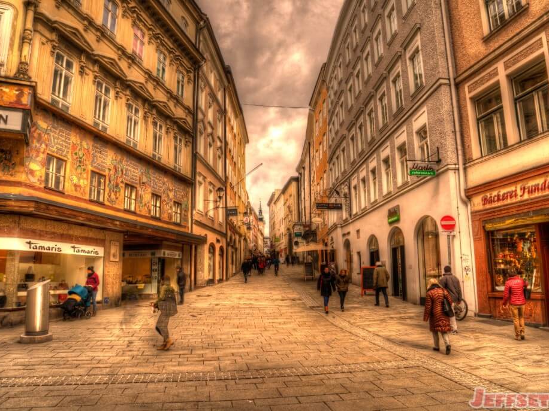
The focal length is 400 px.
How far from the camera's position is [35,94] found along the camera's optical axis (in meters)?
12.3

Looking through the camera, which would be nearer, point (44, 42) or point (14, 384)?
point (14, 384)

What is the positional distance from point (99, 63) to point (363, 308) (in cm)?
1448

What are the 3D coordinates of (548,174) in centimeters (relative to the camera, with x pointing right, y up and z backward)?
(717, 80, -1025)

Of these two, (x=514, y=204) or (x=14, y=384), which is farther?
(x=514, y=204)

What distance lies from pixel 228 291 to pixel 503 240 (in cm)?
1471

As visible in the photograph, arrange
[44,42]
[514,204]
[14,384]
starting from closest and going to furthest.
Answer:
[14,384] < [514,204] < [44,42]

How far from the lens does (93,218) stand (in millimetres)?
14051

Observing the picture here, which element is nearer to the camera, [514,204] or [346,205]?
[514,204]

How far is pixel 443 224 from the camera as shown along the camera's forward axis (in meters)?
12.0

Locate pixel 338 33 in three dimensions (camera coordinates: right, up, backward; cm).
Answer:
(520, 1385, -3190)

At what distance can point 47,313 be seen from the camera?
974 centimetres

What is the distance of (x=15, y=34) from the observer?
12261 mm

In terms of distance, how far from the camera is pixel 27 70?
12254 mm

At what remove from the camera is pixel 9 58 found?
12.1 m

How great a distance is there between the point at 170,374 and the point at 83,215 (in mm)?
8610

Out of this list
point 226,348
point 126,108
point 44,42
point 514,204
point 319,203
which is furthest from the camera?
point 319,203

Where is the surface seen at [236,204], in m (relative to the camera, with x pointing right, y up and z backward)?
(-4.20, 0.06, -44.12)

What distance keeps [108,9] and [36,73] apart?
242 inches

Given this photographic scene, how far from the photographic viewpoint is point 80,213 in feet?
44.2

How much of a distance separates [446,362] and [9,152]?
1287 centimetres

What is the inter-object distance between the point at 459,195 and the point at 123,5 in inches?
660

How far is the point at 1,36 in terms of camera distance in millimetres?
12056
